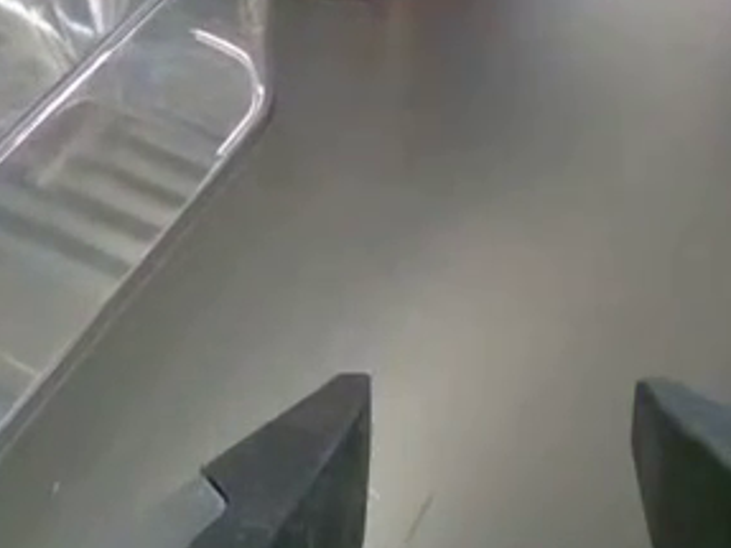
I'd like the distance from the camera to pixel 294,87.
[A] 21 in
[B] 11 in
[C] 6 in
Answer:
B
What's the 3D distance pixel 607,470 to pixel 294,87?
[A] 6 in
[B] 12 in
Answer:
A
How much distance separates the camera from pixel 487,536?
[A] 8 in
[B] 17 in
Answer:
A
Report the point-to-point distance between pixel 551,57 and pixel 380,220. (Unit: inches) No need to be exact.
Answer:
4 in
Depth estimate for pixel 607,470, please.
[A] 13 in
[B] 4 in
[C] 6 in
[D] 8 in
Answer:
D
Guess how far pixel 380,220 is from the lens.
[A] 10 in
[B] 6 in
Answer:
A
From where this photo was taken, how far away is pixel 220,419?
[A] 19 in
[B] 83 in
[C] 39 in
[D] 9 in
Answer:
D
